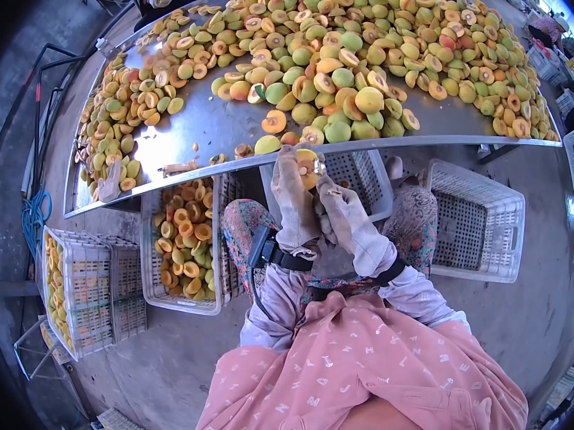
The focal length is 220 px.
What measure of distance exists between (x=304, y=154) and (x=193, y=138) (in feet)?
1.338

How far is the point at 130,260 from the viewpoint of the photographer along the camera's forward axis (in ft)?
2.720

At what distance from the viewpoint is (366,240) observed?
28.6 centimetres

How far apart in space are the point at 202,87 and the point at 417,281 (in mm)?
768

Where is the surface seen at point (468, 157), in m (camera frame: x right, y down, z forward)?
(0.896, -0.286, 0.789)

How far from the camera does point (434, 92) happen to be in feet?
1.426

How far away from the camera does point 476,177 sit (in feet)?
1.769

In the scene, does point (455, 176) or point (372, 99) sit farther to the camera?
point (455, 176)

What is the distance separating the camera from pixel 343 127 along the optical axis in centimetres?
44.1

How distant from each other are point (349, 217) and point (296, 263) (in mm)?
107

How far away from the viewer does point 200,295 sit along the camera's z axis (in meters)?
0.711

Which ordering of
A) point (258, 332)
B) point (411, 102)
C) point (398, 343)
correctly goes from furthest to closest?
1. point (411, 102)
2. point (258, 332)
3. point (398, 343)

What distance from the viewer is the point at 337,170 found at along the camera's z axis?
0.869 meters

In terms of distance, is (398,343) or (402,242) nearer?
(398,343)

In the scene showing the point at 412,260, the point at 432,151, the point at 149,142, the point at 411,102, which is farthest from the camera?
the point at 432,151

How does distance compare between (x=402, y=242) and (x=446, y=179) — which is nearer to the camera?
(x=402, y=242)

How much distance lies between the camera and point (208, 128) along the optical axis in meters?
0.563

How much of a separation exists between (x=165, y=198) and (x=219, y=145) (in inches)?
17.67

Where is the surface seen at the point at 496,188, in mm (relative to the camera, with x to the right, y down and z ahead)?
(780, -97, 539)

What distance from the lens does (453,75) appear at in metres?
0.427

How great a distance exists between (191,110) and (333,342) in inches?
27.47

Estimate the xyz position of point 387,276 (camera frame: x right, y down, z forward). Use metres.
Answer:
(0.144, 0.090, 0.289)

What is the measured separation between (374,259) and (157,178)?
0.605 meters
